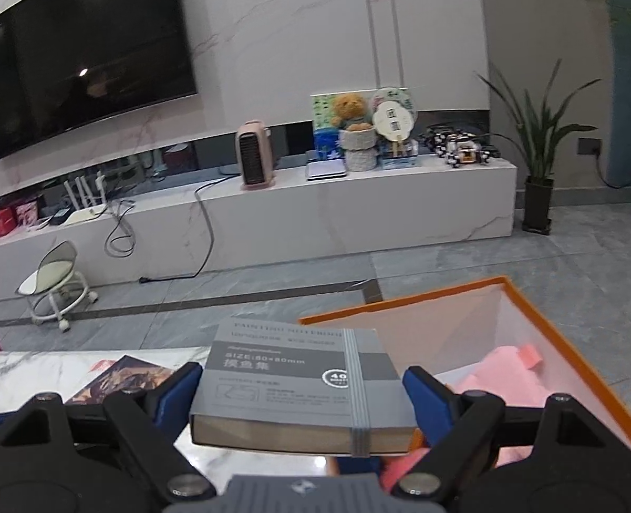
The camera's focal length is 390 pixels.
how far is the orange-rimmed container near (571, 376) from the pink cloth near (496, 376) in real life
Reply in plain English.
They're about 7.4 centimeters apart.
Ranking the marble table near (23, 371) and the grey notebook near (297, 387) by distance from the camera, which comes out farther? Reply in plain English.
The marble table sits farther back.
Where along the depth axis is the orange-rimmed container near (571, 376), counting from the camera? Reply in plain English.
Depth: 26.1 centimeters.
